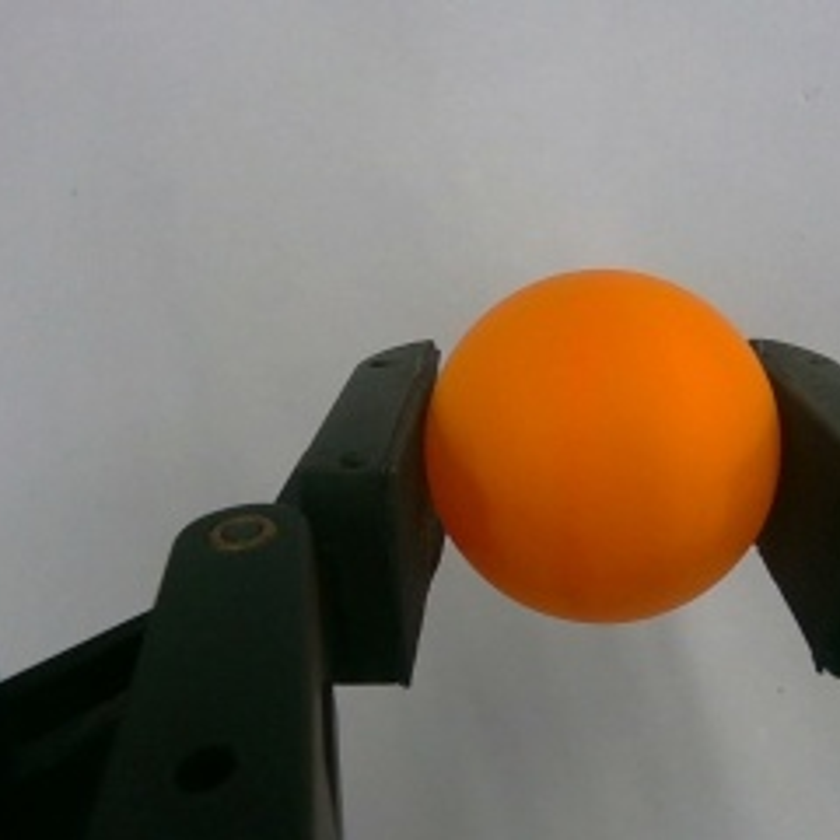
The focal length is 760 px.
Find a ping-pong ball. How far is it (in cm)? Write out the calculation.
Pixel: (603, 432)
Endpoints: (479, 322), (726, 569)
Size in the image = √((726 - 479)² + (569 - 322)²) = 349 px
Physical size ≈ 4.2 cm
Depth = focal length · physical size / size in the image = 760 · 4.2 / 349 = 9.1 cm
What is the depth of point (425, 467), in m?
0.10
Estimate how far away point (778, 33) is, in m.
0.18
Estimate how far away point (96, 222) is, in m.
0.19
